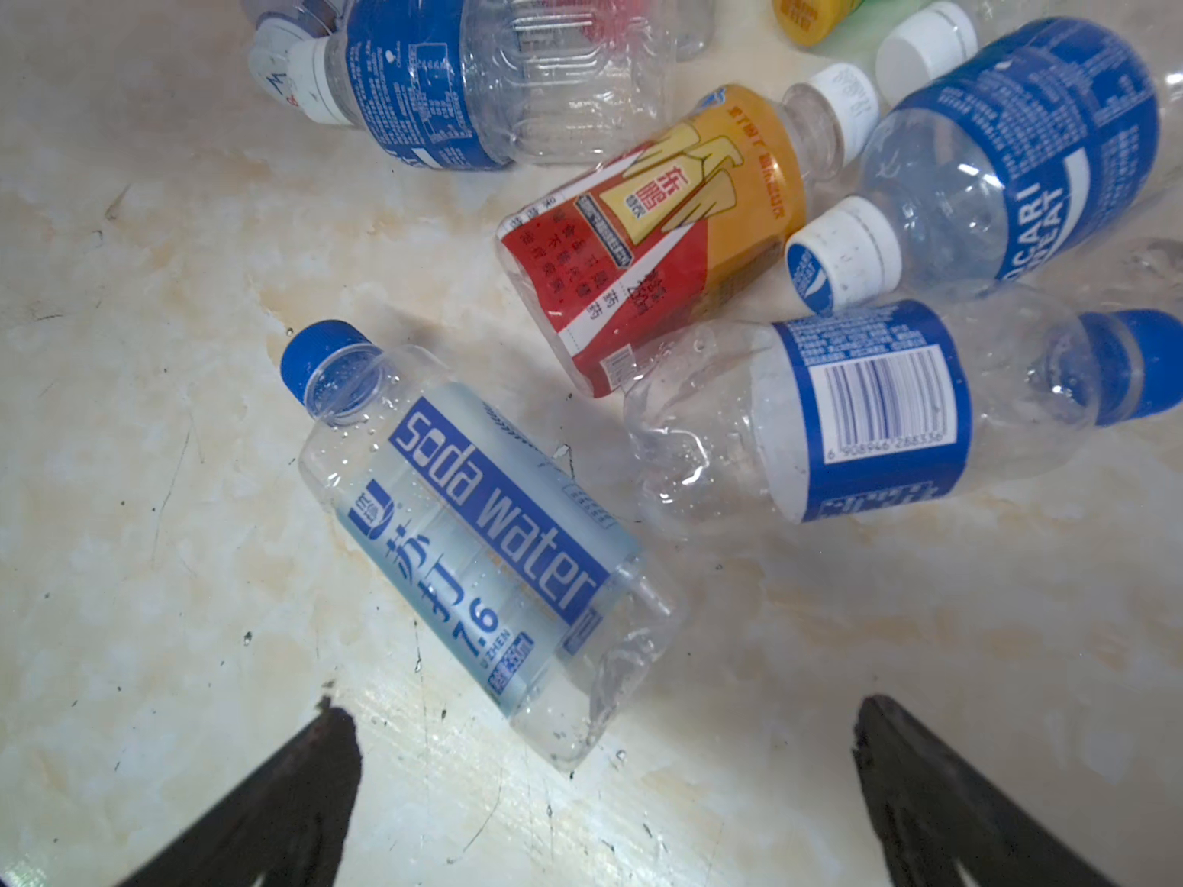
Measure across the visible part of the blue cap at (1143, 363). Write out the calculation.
Actual size: about 2.8 cm
Opposite edges: (1135, 309), (1152, 414)
Apparent size = sqrt((1152 - 1135)^2 + (414 - 309)^2) = 106 px
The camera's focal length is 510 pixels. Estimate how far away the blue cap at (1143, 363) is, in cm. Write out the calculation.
Depth = focal length * actual size / apparent size = 510 * 2.8 / 106 = 13.5 cm
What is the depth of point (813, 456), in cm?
13.3
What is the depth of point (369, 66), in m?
0.19
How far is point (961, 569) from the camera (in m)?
0.17
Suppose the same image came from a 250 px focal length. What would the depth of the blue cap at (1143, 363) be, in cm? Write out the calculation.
Depth = focal length * actual size / apparent size = 250 * 2.8 / 106 = 6.6 cm
